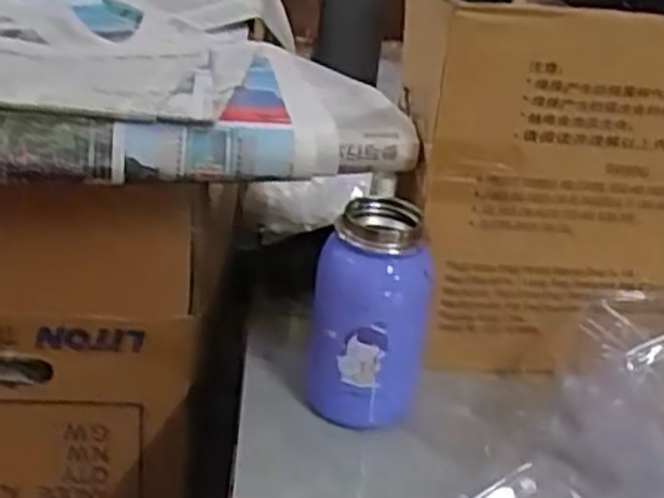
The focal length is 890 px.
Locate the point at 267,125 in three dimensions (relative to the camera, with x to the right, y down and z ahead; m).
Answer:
(-0.043, -0.083, 0.603)

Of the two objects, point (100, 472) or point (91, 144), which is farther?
point (100, 472)

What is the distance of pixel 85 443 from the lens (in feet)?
2.552

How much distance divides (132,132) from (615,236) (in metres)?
0.345

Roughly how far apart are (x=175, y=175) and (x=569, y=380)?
1.062 feet

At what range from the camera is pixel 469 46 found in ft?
1.855

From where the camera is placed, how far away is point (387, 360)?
22.67 inches

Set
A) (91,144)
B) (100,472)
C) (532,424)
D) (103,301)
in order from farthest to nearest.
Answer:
1. (100,472)
2. (103,301)
3. (532,424)
4. (91,144)

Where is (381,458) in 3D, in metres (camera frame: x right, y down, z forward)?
(0.032, 0.135, 0.573)

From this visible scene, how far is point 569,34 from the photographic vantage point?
0.556m

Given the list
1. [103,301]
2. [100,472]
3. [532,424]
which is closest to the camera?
[532,424]

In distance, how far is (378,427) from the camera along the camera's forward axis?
1.968ft

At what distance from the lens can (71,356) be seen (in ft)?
2.421

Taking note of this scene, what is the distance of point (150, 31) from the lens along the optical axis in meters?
0.934

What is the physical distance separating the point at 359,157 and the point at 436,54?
87 mm

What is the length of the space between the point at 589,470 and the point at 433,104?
261mm

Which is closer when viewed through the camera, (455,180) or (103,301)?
(455,180)

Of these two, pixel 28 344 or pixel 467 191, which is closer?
pixel 467 191

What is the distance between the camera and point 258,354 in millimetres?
676

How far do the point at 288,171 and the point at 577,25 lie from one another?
0.208 metres

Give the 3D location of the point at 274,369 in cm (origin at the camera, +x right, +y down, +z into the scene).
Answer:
(-4.2, 8.9, 65.8)

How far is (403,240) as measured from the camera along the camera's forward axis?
0.552 metres

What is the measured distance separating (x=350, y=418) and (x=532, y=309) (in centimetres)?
16.7
